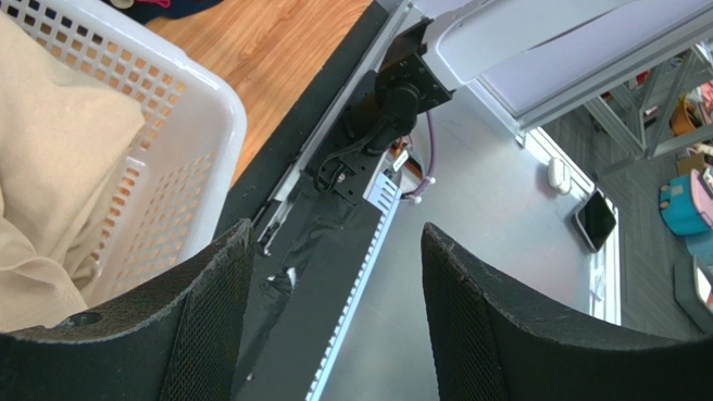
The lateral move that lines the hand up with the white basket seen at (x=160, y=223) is 13.0 cm to the left.
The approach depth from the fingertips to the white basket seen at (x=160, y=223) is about 10.6 cm.
